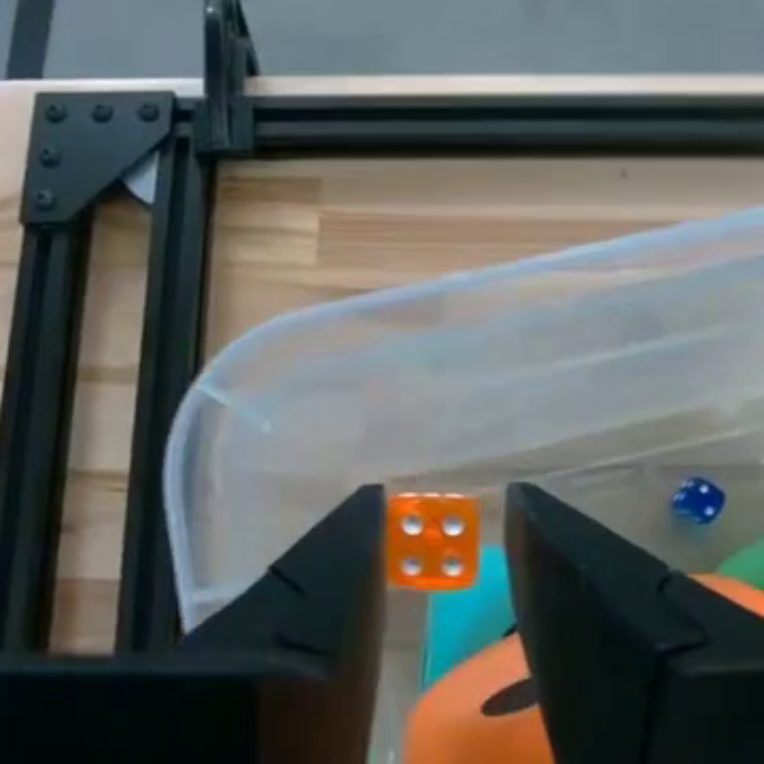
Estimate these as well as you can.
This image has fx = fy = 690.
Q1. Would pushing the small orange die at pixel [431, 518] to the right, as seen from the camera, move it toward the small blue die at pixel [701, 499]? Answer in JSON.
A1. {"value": "yes"}

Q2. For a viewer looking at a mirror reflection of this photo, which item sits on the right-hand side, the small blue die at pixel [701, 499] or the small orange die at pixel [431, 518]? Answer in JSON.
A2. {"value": "the small orange die"}

